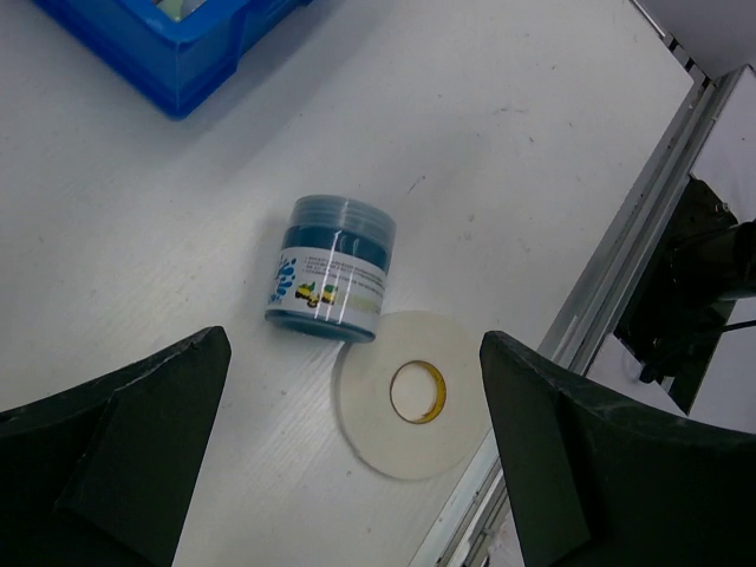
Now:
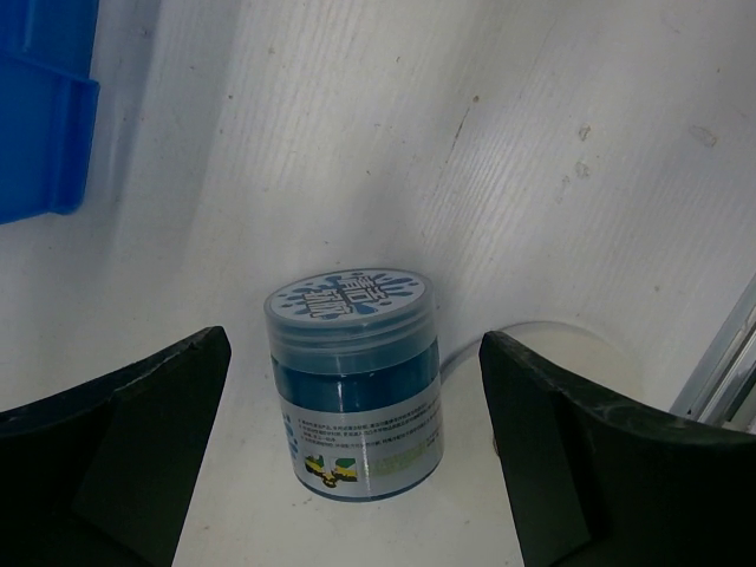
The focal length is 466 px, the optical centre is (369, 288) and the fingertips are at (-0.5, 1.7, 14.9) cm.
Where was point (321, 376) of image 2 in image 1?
[333, 229]
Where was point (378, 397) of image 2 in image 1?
[364, 253]
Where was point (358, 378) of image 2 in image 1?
[356, 236]
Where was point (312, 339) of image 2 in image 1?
[333, 207]
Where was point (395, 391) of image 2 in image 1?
[372, 256]
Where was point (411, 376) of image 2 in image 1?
[381, 256]
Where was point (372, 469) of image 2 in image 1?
[348, 300]
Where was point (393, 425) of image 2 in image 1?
[367, 277]
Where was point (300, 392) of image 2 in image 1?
[315, 237]
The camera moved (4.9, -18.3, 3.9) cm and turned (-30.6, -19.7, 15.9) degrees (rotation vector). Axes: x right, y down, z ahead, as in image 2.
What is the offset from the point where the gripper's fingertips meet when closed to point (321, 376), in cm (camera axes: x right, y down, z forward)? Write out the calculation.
In image 1: (333, 229)
Lens distortion: small
Without the rotation = (333, 229) rotated by (30.6, 19.7, -15.9) degrees = (448, -88)
Parallax in y = -88 − 376 = -464 px
Pixels from centre = -88 − 288 = -376 px
Depth = (focal length × move down − pixels from centre × move ahead) / parallax = (466 × (-18.3) − (-376) × 3.9) / (-464) = (-8527.8 − (-1466.4)) / (-464) = -7061.4 / (-464) = 15.2 cm
Right of the camera = (x − centre x) × depth / focal length = (321 − 369) × 15.2 / 466 = -1.6 cm
Down from the camera = (y − centre y) × depth / focal length = (376 − 288) × 15.2 / 466 = 2.9 cm
From the fingertips = (right, down, depth) − fingertips = (-1.6, 2.9, 15.2) − (-0.5, 1.7, 14.9) = (-1.1, 1.2, 0.3) cm
Between the fingers? yes
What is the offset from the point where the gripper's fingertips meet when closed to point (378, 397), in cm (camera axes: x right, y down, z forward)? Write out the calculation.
In image 1: (364, 253)
Lens distortion: small
Without the rotation = (364, 253) rotated by (30.6, 19.7, -15.9) degrees = (495, -71)
Parallax in y = -71 − 397 = -468 px
Pixels from centre = -71 − 288 = -359 px
Depth = (focal length × move down − pixels from centre × move ahead) / parallax = (466 × (-18.3) − (-359) × 3.9) / (-468) = (-8527.8 − (-1400.1)) / (-468) = -7127.7 / (-468) = 15.2 cm
Right of the camera = (x − centre x) × depth / focal length = (378 − 369) × 15.2 / 466 = 0.3 cm
Down from the camera = (y − centre y) × depth / focal length = (397 − 288) × 15.2 / 466 = 3.6 cm
From the fingertips = (right, down, depth) − fingertips = (0.3, 3.6, 15.2) − (-0.5, 1.7, 14.9) = (0.8, 1.9, 0.3) cm
Between the fingers? maybe
